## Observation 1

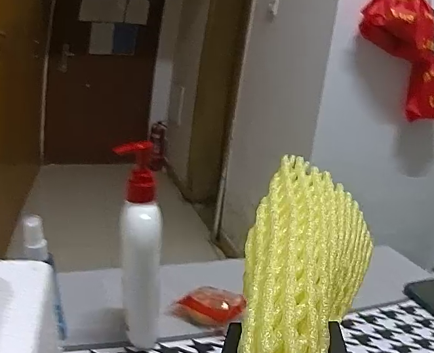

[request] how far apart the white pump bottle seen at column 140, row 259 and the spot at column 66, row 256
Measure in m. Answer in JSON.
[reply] {"value_m": 1.91}
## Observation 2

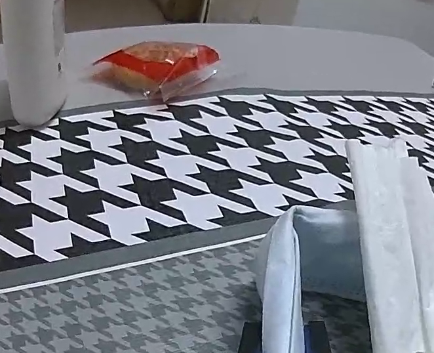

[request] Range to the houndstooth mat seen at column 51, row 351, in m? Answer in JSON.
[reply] {"value_m": 0.13}
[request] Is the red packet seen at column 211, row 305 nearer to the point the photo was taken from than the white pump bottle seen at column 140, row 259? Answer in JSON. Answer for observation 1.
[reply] {"value": false}
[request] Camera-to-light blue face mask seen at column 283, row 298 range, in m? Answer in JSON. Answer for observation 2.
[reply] {"value_m": 0.11}
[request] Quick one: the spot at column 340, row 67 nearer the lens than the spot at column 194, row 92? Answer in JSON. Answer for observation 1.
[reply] {"value": true}
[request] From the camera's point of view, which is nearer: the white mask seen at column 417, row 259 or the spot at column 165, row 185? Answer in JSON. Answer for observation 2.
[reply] {"value": "white mask seen at column 417, row 259"}
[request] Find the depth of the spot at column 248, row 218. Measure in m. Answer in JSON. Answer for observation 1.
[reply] {"value_m": 1.98}
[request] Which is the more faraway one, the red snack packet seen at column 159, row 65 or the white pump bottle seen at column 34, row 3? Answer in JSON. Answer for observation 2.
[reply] {"value": "red snack packet"}
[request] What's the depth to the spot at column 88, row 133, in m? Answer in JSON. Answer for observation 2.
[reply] {"value_m": 0.24}
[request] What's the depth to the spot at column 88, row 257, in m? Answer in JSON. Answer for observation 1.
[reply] {"value_m": 2.09}
